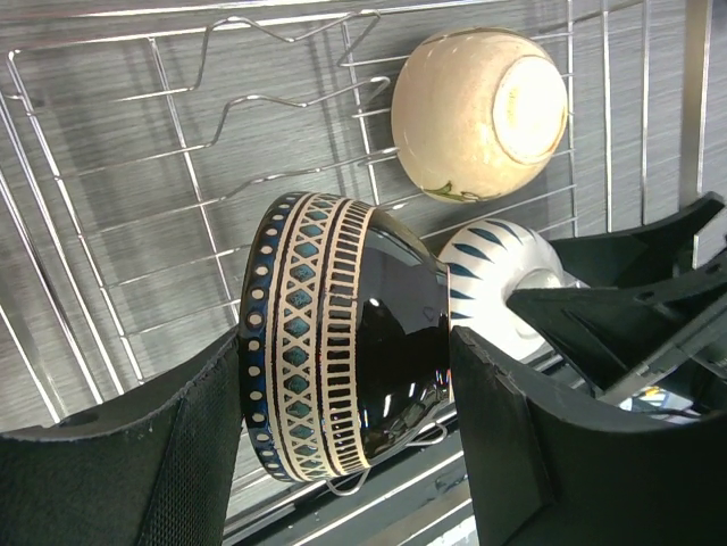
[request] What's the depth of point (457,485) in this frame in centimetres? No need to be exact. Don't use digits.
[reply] Forty-three centimetres
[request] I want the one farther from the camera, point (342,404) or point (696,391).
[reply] Point (696,391)
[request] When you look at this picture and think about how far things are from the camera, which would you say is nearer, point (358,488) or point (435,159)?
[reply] Point (435,159)
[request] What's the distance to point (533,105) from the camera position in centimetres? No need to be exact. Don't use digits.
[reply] Twenty-five centimetres
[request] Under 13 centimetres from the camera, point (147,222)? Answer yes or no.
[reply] No
